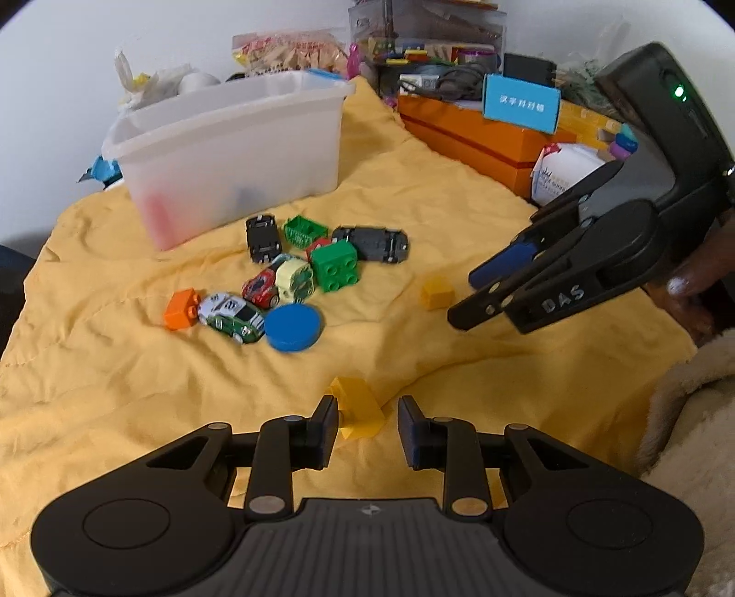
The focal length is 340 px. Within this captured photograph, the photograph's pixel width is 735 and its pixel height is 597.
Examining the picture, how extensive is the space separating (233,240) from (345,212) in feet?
0.38

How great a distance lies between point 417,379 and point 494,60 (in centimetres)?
62.9

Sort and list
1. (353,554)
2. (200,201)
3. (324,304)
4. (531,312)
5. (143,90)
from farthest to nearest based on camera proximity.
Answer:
1. (143,90)
2. (200,201)
3. (324,304)
4. (531,312)
5. (353,554)

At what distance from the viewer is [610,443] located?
159 millimetres

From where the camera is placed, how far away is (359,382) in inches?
7.17

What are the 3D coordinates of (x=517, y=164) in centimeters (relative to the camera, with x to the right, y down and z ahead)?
(19.2, -20.5, 37.0)

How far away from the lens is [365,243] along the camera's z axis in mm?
279

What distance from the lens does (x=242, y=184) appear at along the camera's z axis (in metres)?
0.32

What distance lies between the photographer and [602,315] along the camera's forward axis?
0.24 metres

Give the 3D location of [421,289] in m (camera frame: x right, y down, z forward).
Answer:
(0.041, -0.028, 0.257)

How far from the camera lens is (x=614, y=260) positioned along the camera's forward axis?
0.347ft

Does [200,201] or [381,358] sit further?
[200,201]

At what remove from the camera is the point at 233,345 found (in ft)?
0.74

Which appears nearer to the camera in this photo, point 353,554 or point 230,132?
point 353,554

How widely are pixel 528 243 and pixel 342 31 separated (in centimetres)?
81.9

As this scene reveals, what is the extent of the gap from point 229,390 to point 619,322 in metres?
0.30

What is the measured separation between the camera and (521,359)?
0.679 ft

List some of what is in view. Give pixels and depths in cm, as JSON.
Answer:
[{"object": "orange brick", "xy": [182, 309], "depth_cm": 22.7}, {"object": "green brick", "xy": [336, 265], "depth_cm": 25.1}, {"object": "translucent white bin", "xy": [230, 152], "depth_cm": 28.8}, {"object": "blue disc", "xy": [294, 327], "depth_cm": 22.6}, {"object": "orange box", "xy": [473, 138], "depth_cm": 41.7}, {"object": "yellow cloth", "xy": [138, 391], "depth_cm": 19.3}]
